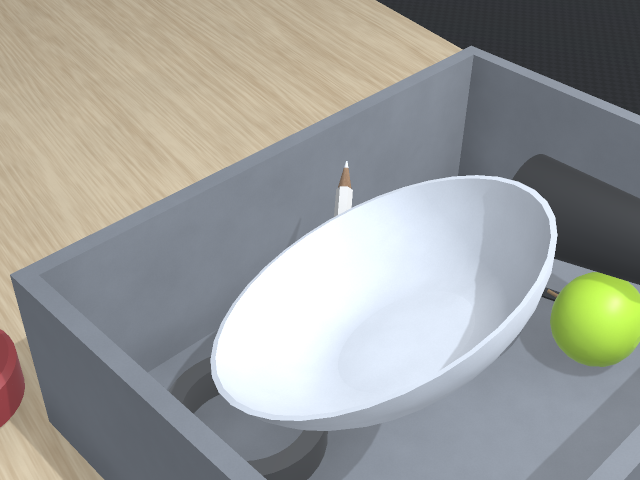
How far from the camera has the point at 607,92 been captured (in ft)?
8.712

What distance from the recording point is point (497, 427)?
21.68 inches

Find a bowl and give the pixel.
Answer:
(387, 305)

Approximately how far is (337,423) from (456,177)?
18.1cm

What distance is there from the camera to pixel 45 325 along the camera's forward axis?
47.3 cm

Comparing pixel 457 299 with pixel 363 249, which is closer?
pixel 457 299

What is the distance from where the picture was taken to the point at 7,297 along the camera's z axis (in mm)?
643

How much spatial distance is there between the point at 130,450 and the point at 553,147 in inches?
15.32

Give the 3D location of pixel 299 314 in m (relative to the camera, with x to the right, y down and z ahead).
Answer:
(-0.012, 0.043, 0.513)

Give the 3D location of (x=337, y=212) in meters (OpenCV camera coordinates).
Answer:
(0.011, -0.017, 0.547)

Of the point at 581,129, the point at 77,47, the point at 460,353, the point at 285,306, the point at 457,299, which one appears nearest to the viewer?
the point at 460,353

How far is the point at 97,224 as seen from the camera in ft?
2.334

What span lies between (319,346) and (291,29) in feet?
1.900

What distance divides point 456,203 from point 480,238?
2.7 centimetres

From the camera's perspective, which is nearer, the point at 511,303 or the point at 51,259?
the point at 511,303

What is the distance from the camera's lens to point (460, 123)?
2.369 feet

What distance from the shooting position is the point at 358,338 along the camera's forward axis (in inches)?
19.25

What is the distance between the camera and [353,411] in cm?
37.3
